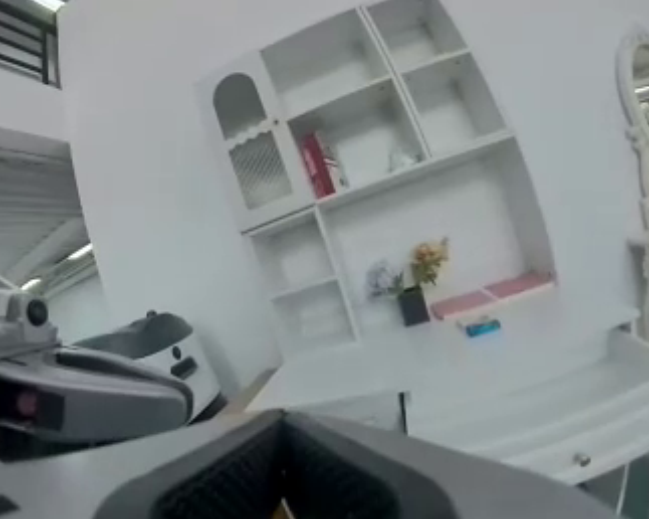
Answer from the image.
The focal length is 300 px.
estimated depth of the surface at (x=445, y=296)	118.8 cm.
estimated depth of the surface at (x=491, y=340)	71.8 cm.
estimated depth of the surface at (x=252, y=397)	102.6 cm.
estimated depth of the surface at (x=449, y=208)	116.3 cm.
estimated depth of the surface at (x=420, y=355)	78.8 cm.
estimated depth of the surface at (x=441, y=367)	68.0 cm.
